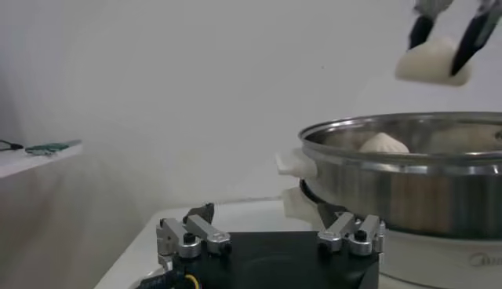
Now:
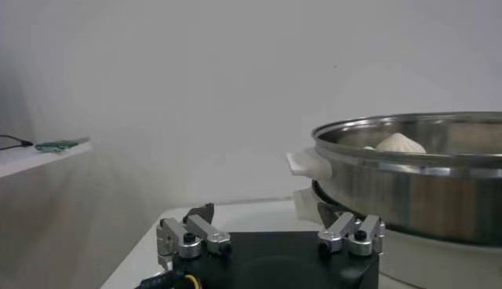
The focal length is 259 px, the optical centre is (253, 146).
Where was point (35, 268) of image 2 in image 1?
[26, 272]
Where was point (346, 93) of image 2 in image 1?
[334, 94]
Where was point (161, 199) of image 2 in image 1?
[154, 200]
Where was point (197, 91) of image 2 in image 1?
[188, 92]
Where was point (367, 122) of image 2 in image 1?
[352, 123]
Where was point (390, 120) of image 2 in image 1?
[374, 120]
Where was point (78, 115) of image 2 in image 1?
[68, 116]
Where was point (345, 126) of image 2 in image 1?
[331, 127]
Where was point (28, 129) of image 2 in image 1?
[17, 131]
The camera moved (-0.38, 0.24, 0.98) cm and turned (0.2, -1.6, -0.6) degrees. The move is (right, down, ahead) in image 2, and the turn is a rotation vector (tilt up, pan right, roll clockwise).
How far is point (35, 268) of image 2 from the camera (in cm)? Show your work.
Match in image 1: (26, 272)
Lens distortion: small
Without the rotation = (26, 272) rotated by (-0.2, 1.6, 0.6) degrees = (37, 268)
Disparity in x = 37 - 35 = 2 px, too small to triangulate
Estimated depth: about 78.0 cm
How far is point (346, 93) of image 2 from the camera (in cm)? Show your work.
Match in image 1: (334, 94)
Lens distortion: small
Without the rotation = (334, 94) rotated by (-0.2, 1.6, 0.6) degrees = (342, 95)
Disparity in x = 342 - 346 = -4 px, too small to triangulate
Estimated depth: about 61.6 cm
